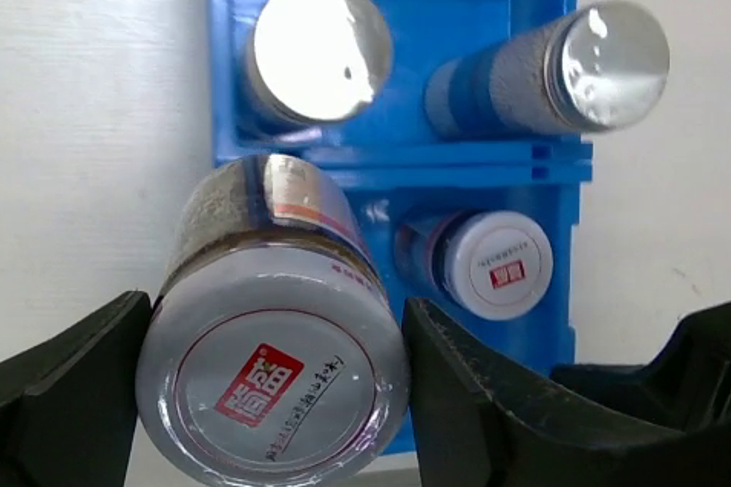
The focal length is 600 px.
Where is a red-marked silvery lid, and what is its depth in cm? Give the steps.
Pixel: (273, 374)
Edge pixels: (138, 369), (406, 369)
Size in the image = 406 − 138 = 268 px
True size ≈ 5.6 cm
Depth = focal length × true size ÷ size in the image = 600 × 5.6 ÷ 268 = 12.5 cm
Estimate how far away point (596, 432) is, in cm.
6.5
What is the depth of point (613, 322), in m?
0.469
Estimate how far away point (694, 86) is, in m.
0.458
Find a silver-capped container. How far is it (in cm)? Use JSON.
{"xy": [587, 74], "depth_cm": 27.0}
